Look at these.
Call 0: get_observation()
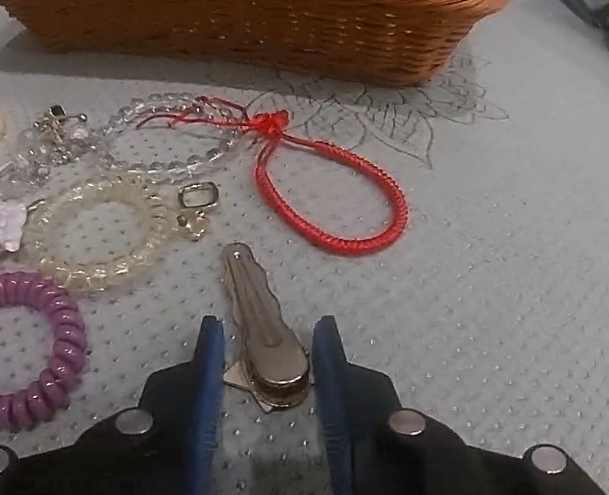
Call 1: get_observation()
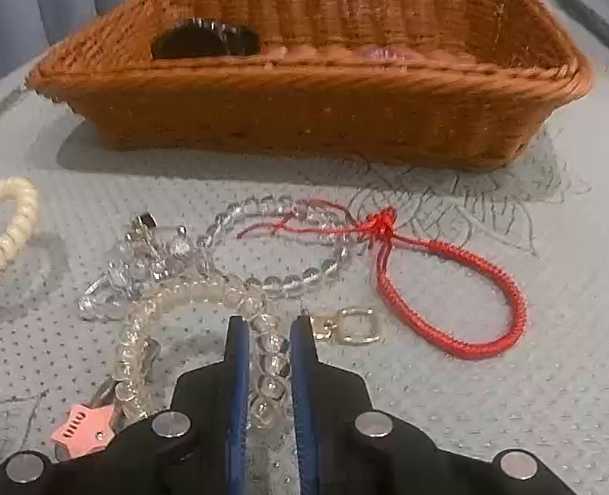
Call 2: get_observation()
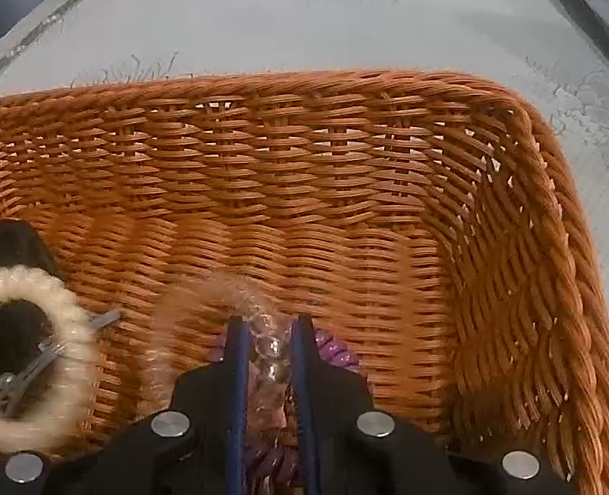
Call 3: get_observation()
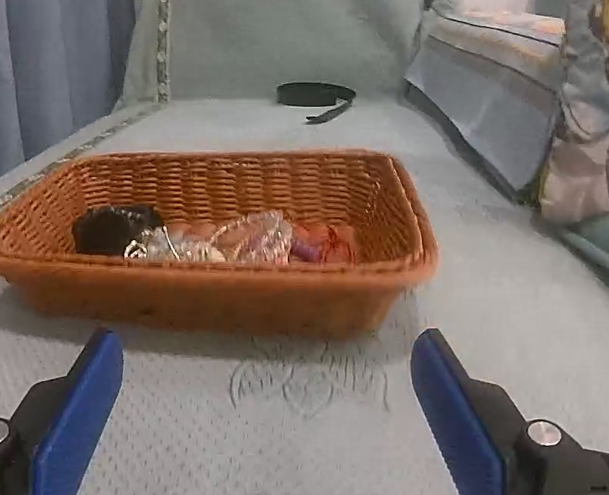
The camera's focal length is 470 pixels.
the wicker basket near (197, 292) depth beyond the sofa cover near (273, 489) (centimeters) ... 6
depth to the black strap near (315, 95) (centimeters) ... 105
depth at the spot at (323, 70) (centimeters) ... 111
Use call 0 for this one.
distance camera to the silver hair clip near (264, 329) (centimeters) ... 13
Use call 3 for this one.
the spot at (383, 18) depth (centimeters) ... 108
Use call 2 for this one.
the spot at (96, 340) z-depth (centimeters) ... 17
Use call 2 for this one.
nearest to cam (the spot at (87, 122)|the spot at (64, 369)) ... spot at (64, 369)
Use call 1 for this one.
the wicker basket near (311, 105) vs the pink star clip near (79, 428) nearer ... pink star clip
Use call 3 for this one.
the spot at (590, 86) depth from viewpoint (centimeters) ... 35
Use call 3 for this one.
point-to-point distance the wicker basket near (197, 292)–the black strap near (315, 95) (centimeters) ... 88
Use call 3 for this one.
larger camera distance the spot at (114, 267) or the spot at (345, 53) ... spot at (345, 53)
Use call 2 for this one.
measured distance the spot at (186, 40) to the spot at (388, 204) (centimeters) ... 26
